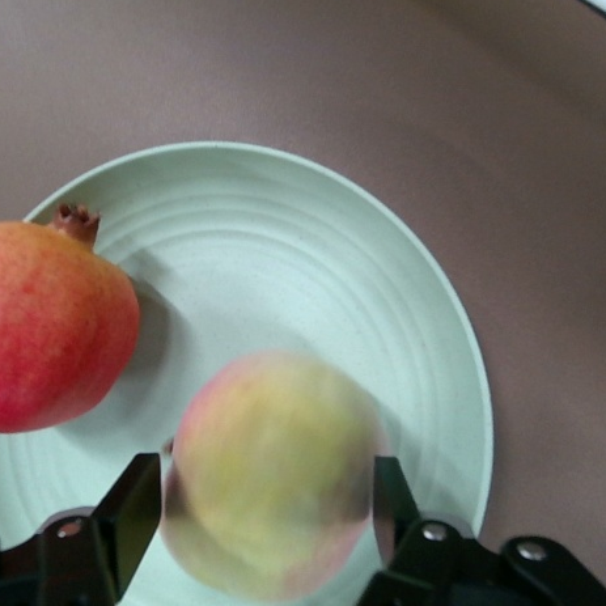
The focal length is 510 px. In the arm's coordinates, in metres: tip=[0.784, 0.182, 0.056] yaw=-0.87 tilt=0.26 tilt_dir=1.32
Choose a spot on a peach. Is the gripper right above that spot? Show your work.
Peach: pixel (274, 467)
Where the gripper would land: (269, 478)
Gap right in the image ~ 0.006 m
Gap up in the image ~ 0.009 m
Image right, in the arm's axes = (cos(yaw), sin(yaw)) = (cos(-0.87), sin(-0.87)) = (0.645, -0.764)
Image up, in the arm's axes = (-sin(yaw), cos(yaw)) = (0.764, 0.645)
Move = gap right * image right + gap up * image up = 0.006 * (0.645, -0.764) + 0.009 * (0.764, 0.645) = (0.011, 0.001) m
New position = tip + move = (0.784, 0.182) + (0.011, 0.001) = (0.795, 0.183) m
Length of the move = sqrt(0.011**2 + 0.001**2) = 0.011 m
Lined up (within 0.02 m)? 0.011 < 0.02, so yes
